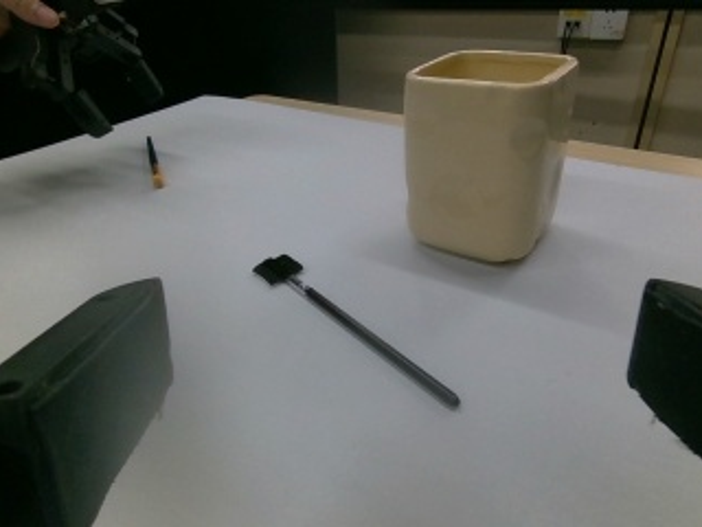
Input: Guess how far pixel 279,231 is from the lens. I need it in millimeters. Answer in a sentence.
Output: It's 358 millimetres away.
Input: More than 700 millimetres between the camera and pixel 284,258?
Output: No
Input: Which has more distance from the camera: pixel 459,501 or pixel 700,91? Answer in a sentence.
Output: I'd go with pixel 700,91.
Input: Which one is less deep in the scene, pixel 347,66 or pixel 295,490? Answer in a sentence.
Output: Pixel 295,490 sits closer.
Input: what depth is pixel 455,106 at
I need it in millimeters. Tell me briefly.
Output: Looks like 253 millimetres.
Input: Pixel 459,501 from pixel 455,106, distance in millimeters? Tell me briefly.
Output: Approximately 189 millimetres.
